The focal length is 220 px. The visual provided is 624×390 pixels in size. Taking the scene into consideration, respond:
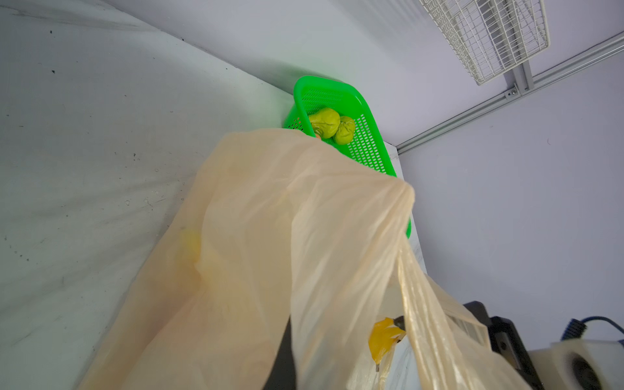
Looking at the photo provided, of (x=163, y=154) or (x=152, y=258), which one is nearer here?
(x=152, y=258)

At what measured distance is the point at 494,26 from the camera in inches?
17.00

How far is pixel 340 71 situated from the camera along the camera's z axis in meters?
0.52

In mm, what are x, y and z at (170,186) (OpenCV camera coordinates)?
(-190, -7, 308)

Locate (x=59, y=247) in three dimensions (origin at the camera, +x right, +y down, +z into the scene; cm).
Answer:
(-25.3, 5.3, 22.5)

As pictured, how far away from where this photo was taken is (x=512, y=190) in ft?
2.13

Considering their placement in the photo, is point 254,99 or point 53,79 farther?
point 254,99

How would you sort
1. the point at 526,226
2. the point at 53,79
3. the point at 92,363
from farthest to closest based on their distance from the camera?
1. the point at 526,226
2. the point at 53,79
3. the point at 92,363

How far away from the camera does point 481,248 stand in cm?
69.1

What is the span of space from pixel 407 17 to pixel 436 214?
23.76 inches

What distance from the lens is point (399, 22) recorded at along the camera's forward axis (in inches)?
16.97

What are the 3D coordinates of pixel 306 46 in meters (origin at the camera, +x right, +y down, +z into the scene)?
(0.001, -0.279, 0.449)

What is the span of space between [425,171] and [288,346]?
2.955ft

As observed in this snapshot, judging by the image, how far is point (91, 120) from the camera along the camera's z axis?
0.888 feet

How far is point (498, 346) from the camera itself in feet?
0.65

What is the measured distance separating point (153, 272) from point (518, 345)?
375 millimetres

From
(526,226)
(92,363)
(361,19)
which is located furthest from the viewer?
(526,226)

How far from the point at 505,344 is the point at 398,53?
1.691 feet

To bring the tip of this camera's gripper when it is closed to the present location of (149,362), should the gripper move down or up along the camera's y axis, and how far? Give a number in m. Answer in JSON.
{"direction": "down", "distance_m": 0.108}

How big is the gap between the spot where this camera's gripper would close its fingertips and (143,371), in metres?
0.23

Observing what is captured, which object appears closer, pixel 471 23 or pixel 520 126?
pixel 471 23

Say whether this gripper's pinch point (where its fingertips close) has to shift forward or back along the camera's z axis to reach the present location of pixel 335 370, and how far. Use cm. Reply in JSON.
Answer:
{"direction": "back", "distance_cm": 3.3}

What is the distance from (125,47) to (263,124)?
22.8 centimetres

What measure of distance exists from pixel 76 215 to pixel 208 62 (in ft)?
1.01

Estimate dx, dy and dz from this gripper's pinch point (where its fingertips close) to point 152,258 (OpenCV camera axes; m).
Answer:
(-0.188, 0.025, 0.175)

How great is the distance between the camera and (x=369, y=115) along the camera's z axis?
563 mm

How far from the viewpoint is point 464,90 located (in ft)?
2.10
